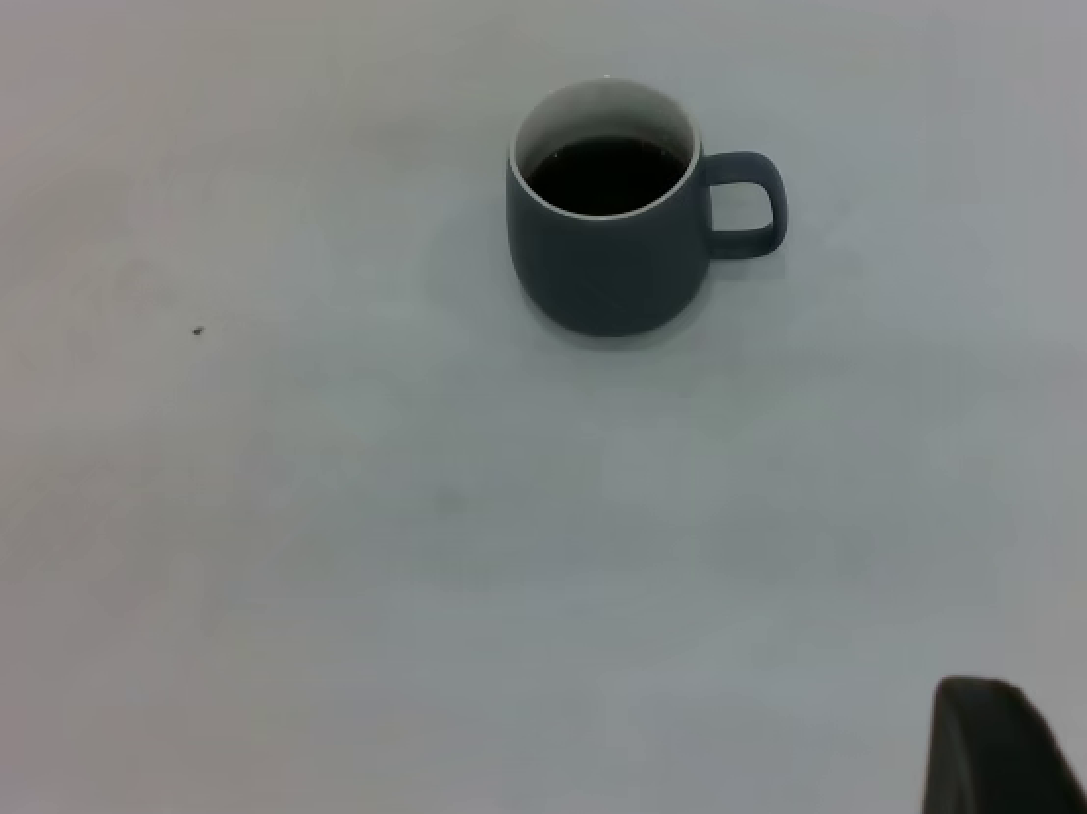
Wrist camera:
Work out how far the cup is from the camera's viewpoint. 51.8 cm
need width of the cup 10.5 cm
